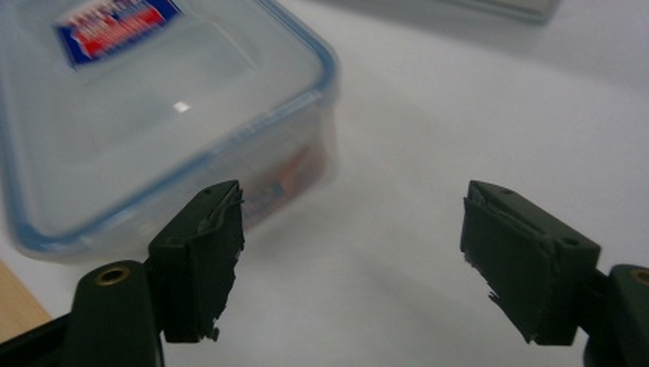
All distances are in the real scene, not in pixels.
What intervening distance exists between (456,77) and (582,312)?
16.5cm

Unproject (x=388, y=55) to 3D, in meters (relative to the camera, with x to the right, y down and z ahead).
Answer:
(0.042, -0.083, 0.217)

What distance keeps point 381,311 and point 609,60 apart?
0.196 metres

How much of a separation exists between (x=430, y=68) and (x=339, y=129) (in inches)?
2.83

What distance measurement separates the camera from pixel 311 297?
0.152 metres

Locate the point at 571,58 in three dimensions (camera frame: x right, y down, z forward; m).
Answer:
(0.148, -0.074, 0.197)

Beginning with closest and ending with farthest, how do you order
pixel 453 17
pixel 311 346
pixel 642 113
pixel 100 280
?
pixel 100 280 < pixel 311 346 < pixel 642 113 < pixel 453 17

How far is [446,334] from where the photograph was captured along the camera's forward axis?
0.455 ft

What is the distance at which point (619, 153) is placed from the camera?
0.545 ft

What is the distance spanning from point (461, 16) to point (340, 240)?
0.177 metres

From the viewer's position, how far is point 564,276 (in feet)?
0.212

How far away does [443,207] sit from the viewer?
6.49 inches

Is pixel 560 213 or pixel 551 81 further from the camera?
pixel 551 81

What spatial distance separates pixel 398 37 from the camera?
224 mm

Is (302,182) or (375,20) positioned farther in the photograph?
(375,20)

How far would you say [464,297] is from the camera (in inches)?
5.69

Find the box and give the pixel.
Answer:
[153, 115]

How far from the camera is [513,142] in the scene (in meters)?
0.176
